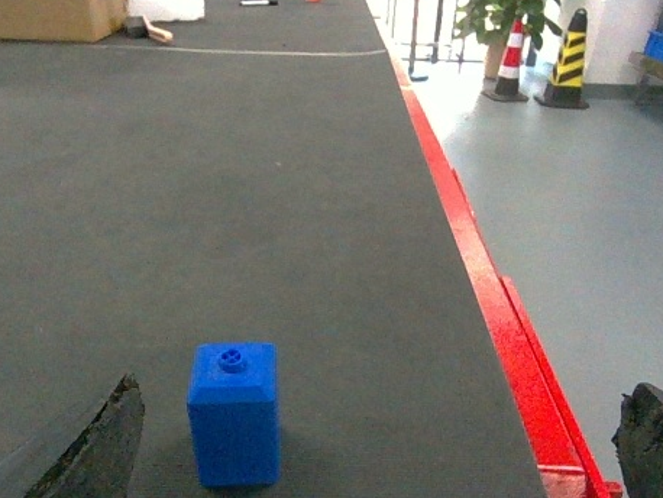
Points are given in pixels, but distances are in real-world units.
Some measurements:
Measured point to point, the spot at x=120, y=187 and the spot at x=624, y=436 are 68.6 centimetres apart.
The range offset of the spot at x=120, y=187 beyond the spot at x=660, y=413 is 61.1 centimetres.
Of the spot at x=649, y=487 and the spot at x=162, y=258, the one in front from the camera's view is the spot at x=649, y=487.
